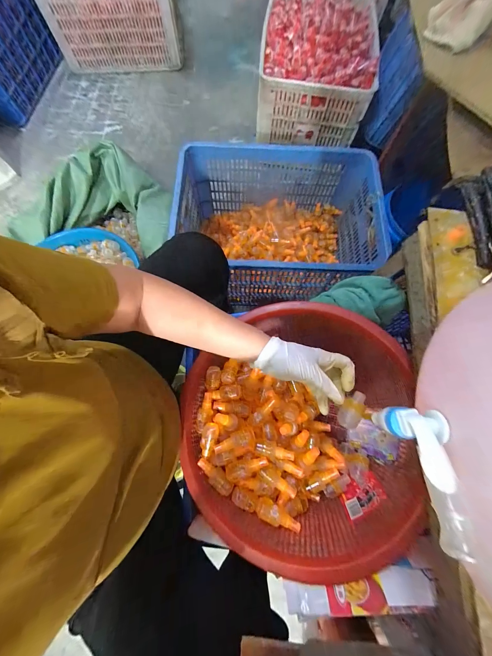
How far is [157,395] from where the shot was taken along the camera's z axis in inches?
15.07

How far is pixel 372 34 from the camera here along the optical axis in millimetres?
821

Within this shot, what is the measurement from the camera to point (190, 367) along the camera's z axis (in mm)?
492

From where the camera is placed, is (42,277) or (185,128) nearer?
(42,277)

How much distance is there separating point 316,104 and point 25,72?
4.681 feet

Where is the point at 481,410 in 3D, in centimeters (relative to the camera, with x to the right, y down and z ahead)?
(31.4, 10.9, 30.3)

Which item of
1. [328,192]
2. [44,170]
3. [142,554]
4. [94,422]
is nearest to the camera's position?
[94,422]

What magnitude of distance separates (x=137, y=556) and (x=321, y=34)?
160.2cm

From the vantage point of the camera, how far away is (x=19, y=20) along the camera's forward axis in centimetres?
101.2

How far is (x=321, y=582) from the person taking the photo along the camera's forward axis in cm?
32.5

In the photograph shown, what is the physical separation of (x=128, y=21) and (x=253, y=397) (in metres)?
1.74

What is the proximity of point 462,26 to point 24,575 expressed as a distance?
0.99 metres

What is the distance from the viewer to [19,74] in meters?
1.10

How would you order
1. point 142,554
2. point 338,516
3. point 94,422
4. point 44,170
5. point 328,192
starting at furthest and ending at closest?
point 44,170
point 328,192
point 142,554
point 338,516
point 94,422

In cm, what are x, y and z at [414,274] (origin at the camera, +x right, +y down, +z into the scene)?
(25.9, -8.2, 35.0)

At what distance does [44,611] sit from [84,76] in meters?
1.90

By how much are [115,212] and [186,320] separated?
85.5 cm

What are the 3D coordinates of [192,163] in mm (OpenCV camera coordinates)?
(-171, -526, 728)

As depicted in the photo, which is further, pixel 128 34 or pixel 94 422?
pixel 128 34

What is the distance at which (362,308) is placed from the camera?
0.43m

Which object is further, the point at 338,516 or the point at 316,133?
the point at 316,133

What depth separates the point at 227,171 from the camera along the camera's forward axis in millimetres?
797

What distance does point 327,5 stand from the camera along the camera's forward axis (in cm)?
84.4
